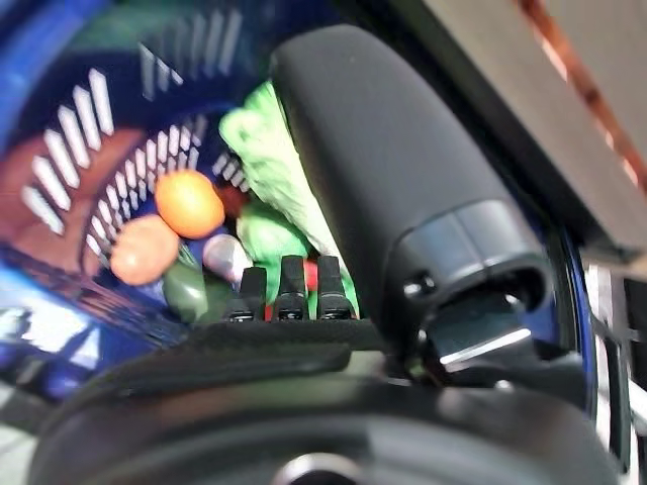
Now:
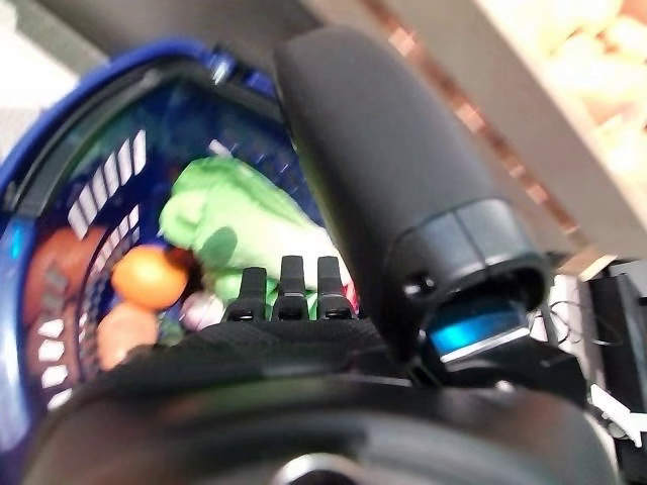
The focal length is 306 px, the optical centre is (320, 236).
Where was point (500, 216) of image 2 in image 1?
on the gripper
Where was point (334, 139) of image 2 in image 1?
on the gripper
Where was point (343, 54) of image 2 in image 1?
moved
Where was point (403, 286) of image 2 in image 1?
on the gripper
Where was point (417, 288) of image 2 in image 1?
on the gripper
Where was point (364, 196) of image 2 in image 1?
on the gripper
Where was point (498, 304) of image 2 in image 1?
on the gripper
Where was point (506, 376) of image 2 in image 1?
on the gripper
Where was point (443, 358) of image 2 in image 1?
on the gripper
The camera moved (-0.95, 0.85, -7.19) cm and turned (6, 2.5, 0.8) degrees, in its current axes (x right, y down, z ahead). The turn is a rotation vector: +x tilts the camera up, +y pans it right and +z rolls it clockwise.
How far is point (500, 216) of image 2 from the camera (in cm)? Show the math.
Same point in image 1: it moves with the camera, so can't triangulate
Depth ≈ 5.2 cm
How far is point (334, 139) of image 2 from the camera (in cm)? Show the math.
Same point in image 1: it moves with the camera, so can't triangulate
Depth ≈ 6.6 cm
